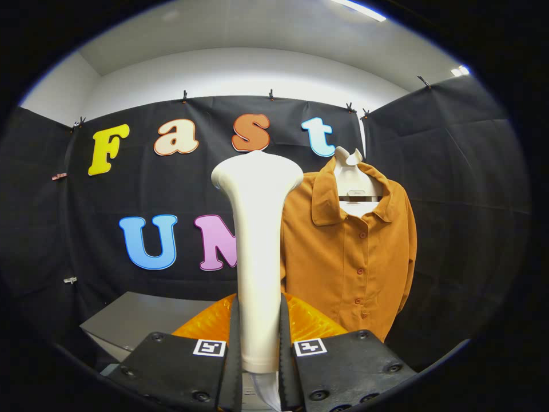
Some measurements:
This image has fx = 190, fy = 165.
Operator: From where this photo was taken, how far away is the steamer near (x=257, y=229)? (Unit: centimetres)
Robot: The camera is separated from the steamer near (x=257, y=229) by 13.3 centimetres.
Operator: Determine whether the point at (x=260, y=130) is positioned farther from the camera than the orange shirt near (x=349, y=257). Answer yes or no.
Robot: yes
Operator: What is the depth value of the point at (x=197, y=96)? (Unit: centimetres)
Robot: In camera coordinates, the point at (x=197, y=96) has a depth of 86.4 centimetres.
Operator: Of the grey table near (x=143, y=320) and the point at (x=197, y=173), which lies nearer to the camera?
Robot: Measured from the camera, the closer of the grey table near (x=143, y=320) and the point at (x=197, y=173) is the grey table near (x=143, y=320).
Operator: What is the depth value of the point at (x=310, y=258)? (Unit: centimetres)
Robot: Measured from the camera, the point at (x=310, y=258) is 35.6 centimetres away.
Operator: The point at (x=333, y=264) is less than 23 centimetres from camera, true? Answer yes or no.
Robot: no
